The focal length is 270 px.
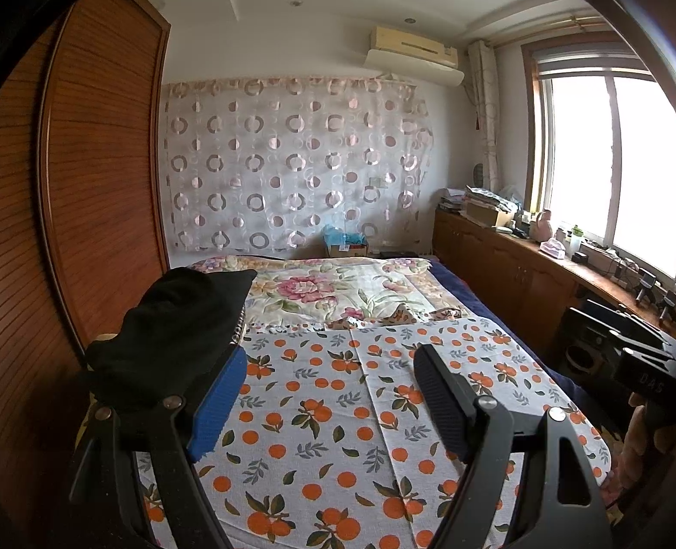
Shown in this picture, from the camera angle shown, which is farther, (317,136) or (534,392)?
(317,136)

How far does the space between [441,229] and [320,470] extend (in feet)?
7.774

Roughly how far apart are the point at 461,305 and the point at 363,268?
1.967 ft

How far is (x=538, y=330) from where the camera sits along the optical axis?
1272 mm

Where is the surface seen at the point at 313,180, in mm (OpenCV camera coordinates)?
(-196, -764, 2068)

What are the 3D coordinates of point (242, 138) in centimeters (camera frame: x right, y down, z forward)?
(-73.4, -107.1, 179.4)

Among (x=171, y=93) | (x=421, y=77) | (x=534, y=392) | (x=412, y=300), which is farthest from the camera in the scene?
(x=421, y=77)

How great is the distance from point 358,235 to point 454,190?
38.56 inches

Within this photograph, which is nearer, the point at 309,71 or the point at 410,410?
the point at 410,410

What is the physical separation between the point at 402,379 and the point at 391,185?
2.055 meters

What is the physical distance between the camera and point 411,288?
4.349ft

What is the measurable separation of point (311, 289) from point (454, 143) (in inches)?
78.59

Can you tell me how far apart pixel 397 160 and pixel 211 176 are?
5.072ft

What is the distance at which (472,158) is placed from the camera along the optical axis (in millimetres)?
2201

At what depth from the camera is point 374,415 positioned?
323 millimetres

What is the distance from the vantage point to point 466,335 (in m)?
0.497

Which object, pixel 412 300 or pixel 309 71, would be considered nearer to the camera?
pixel 412 300

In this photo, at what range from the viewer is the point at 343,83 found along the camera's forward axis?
1.769 meters

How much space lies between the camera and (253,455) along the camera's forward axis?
25.0 cm

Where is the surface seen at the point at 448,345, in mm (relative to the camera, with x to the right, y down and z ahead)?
(214, 135, 470)

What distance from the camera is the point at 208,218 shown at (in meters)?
1.970

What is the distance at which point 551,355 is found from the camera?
1.164m

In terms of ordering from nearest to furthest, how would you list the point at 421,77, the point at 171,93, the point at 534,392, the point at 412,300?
the point at 534,392 → the point at 412,300 → the point at 171,93 → the point at 421,77
